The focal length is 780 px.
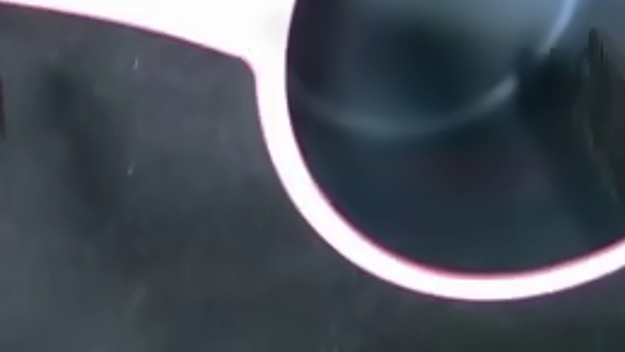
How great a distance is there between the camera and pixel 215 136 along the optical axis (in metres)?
0.161

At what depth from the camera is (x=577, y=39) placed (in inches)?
6.68

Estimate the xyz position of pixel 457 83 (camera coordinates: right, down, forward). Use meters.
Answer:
(0.031, -0.020, 0.171)

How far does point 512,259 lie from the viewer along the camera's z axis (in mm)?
139

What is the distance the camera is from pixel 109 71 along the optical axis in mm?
148

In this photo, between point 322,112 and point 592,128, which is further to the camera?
point 322,112

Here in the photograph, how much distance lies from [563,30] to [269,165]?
6.9 centimetres

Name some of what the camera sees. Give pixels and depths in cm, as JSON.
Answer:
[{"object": "dark bowl", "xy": [532, 25], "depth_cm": 16.9}]

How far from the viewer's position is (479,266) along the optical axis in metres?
0.135

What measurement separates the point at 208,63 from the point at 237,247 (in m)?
0.044

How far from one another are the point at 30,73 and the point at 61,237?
0.037m

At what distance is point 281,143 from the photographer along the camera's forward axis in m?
0.106

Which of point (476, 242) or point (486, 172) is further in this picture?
point (486, 172)

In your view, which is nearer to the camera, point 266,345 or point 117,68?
point 117,68

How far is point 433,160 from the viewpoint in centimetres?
17.1

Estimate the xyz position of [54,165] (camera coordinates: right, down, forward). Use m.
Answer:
(-0.052, -0.002, 0.154)

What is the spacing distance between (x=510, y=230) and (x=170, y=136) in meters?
0.068

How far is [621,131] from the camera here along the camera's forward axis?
11.1cm
